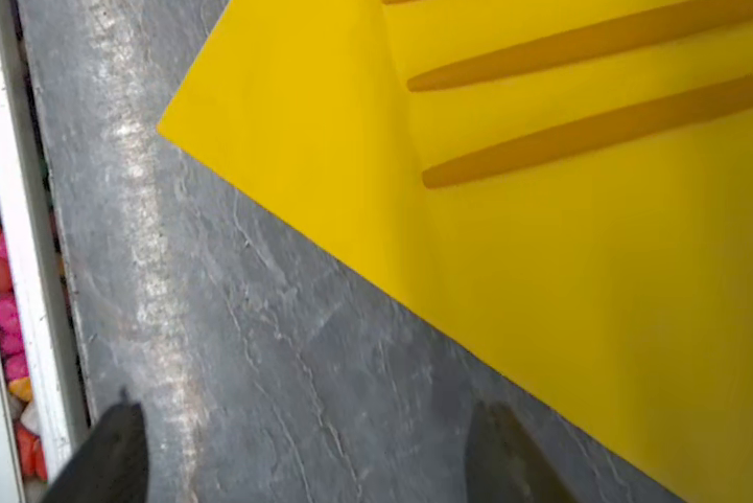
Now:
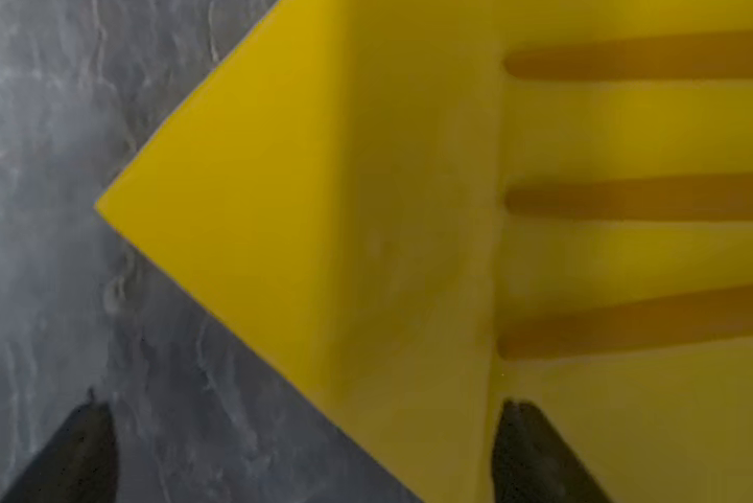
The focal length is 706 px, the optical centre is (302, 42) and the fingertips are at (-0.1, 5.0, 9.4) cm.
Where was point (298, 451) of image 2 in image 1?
[314, 282]
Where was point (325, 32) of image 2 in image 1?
[265, 7]
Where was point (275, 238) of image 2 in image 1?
[266, 137]
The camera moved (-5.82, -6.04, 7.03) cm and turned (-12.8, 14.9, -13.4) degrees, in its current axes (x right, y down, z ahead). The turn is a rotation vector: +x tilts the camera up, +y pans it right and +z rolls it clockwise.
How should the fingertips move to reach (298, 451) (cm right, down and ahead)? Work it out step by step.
Same point in image 1: (314, 282)
Lens distortion: small
Corrected for the turn = (314, 282) rotated by (12.8, -14.9, 13.4) degrees = (94, 97)
Shift in y = 97 − 451 = -354 px
Pixels from centre = 97 − 42 = 55 px
Depth = (focal length × move down − pixels from centre × move ahead) ÷ shift = (706 × (-6.04) − 55 × 7.03) ÷ (-354) = (-4264.24 − 386.65) ÷ (-354) = -4650.89 ÷ (-354) = 13.1 cm
Right of the camera ≈ -0.1 cm
Down from the camera ≈ 7.1 cm
From the fingertips = (right, down, depth) − fingertips = (-0.1, 7.1, 13.1) − (-0.1, 5.0, 9.4) = (0.0, 2.1, 3.7) cm
Between the fingers? no
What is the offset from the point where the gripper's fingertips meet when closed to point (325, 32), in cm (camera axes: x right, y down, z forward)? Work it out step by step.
Same point in image 1: (265, 7)
Lens distortion: small
Corrected for the turn = (265, 7) rotated by (12.8, -14.9, 13.4) degrees = (99, -192)
Shift in x = 99 − 325 = -226 px
Pixels from centre = 99 − 302 = -203 px
Depth = (focal length × move right − pixels from centre × move ahead) ÷ shift = (706 × (-5.82) − (-203) × 7.03) ÷ (-226) = (-4108.92 − (-1427.09)) ÷ (-226) = -2681.83 ÷ (-226) = 11.9 cm
Right of the camera = (x − centre x) × depth ÷ focal length = (325 − 302) × 11.9 ÷ 706 = 0.4 cm
Down from the camera = (y − centre y) × depth ÷ focal length = (32 − 42) × 11.9 ÷ 706 = -0.2 cm
From the fingertips = (right, down, depth) − fingertips = (0.4, -0.2, 11.9) − (-0.1, 5.0, 9.4) = (0.5, -5.2, 2.5) cm
Between the fingers? no
